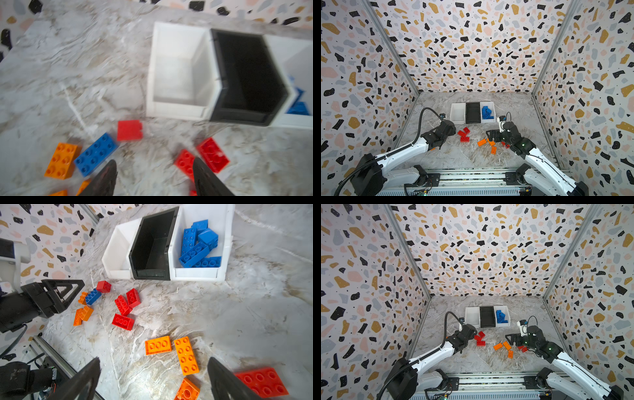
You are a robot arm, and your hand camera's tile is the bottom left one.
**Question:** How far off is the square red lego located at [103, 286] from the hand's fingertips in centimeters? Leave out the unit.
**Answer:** 36.9

